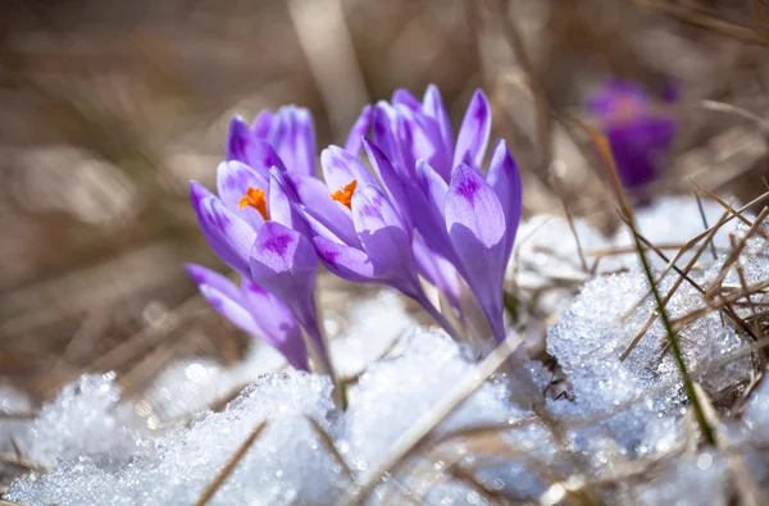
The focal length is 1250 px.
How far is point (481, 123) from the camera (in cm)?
29.3
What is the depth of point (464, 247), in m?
0.279
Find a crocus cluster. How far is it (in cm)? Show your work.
Pixel: (359, 217)
Edges: (187, 268), (518, 186)
Apparent size = √((518 - 187)² + (268 - 186)²) = 341 px
Actual size ≈ 7.7 cm
Depth = focal length · actual size / apparent size = 1250 · 7.7 / 341 = 28.2 cm
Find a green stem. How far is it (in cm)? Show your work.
Pixel: (674, 341)
Edges: (631, 218), (710, 443)
Apparent size = √((710 - 631)² + (443 - 218)²) = 238 px
Actual size ≈ 4.7 cm
Depth = focal length · actual size / apparent size = 1250 · 4.7 / 238 = 24.7 cm
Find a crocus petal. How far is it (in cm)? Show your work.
Pixel: (478, 240)
Edges: (463, 164), (500, 340)
Apparent size = √((500 - 463)² + (340 - 164)²) = 180 px
Actual size ≈ 4.0 cm
Depth = focal length · actual size / apparent size = 1250 · 4.0 / 180 = 27.8 cm
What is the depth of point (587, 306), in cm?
29.8
